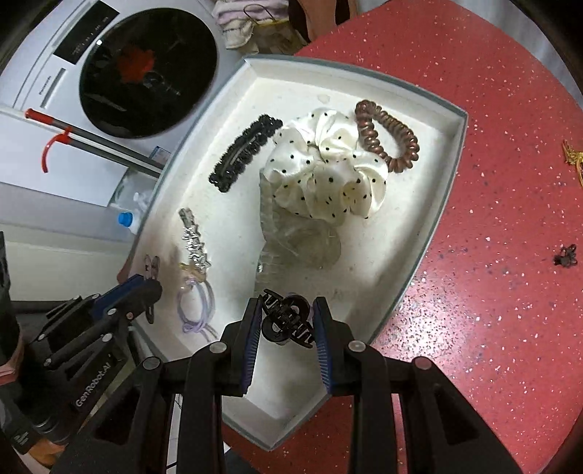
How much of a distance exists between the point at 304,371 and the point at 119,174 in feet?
3.15

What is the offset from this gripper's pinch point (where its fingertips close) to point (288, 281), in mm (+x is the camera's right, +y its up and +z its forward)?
(1, 14, 34)

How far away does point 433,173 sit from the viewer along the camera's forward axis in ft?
0.44

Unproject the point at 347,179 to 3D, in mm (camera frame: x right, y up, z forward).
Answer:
(29, 33, 99)

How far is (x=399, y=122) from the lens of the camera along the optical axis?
13.1 cm

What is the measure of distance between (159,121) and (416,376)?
3.033ft

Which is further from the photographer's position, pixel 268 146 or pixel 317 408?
pixel 268 146

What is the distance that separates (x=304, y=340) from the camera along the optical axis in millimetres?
117

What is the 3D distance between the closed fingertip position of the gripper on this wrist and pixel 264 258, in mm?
42

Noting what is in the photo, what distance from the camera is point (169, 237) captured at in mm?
208

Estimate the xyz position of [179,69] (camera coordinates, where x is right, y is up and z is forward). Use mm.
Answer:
(-359, 609, 514)

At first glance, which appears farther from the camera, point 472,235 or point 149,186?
point 149,186

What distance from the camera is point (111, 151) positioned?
424 millimetres

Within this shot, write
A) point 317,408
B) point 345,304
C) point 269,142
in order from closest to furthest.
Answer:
1. point 317,408
2. point 345,304
3. point 269,142

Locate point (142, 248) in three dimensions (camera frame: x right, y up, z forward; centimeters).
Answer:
(-14.5, 0.1, 19.5)

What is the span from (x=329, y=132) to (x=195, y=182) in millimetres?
137

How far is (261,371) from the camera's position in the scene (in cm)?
16.5

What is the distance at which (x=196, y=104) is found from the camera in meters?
0.69

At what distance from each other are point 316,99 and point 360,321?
0.610 ft

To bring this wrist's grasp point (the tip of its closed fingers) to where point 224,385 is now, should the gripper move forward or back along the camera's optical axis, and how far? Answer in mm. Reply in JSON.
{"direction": "back", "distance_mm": 69}

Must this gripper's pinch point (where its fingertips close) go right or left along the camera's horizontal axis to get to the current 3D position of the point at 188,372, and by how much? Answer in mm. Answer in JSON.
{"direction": "left", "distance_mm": 31}

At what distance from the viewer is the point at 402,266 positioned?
12.9cm

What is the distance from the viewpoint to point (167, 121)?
0.66m

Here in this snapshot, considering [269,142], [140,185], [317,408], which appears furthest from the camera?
[140,185]

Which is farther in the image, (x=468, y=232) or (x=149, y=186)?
(x=149, y=186)

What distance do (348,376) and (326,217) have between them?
94 mm

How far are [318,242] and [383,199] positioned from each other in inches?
1.98
